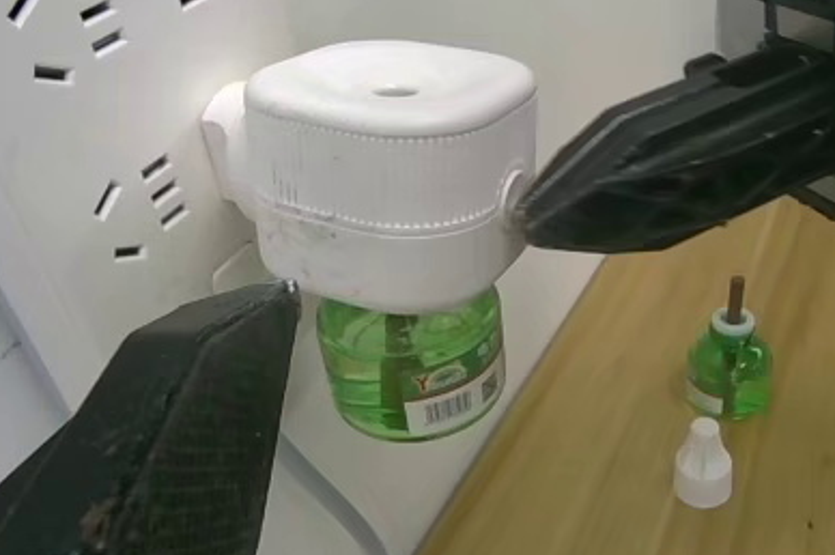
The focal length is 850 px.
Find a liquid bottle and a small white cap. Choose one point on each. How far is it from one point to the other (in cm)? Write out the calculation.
Liquid bottle: at (728, 364), depth ≈ 41.3 cm
Small white cap: at (700, 465), depth ≈ 37.2 cm
Difference in the image plane ≈ 4.5 cm
Depth difference = 41.3 - 37.2 = 4.1 cm
Total distance = √(difference in the image plane² + depth difference²) = √(4.5² + 4.1²) = 6.1 cm
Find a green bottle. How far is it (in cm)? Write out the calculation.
Position in the image: (412, 360)
Edge pixels: (328, 373), (504, 360)
Span in pixels = √((504 - 328)² + (373 - 360)²) = 176 px
Actual span ≈ 4.2 cm
Depth = focal length · actual span / span in pixels = 850 · 4.2 / 176 = 20.3 cm
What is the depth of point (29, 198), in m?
0.157
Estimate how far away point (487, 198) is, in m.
0.159
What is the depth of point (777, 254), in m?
0.531
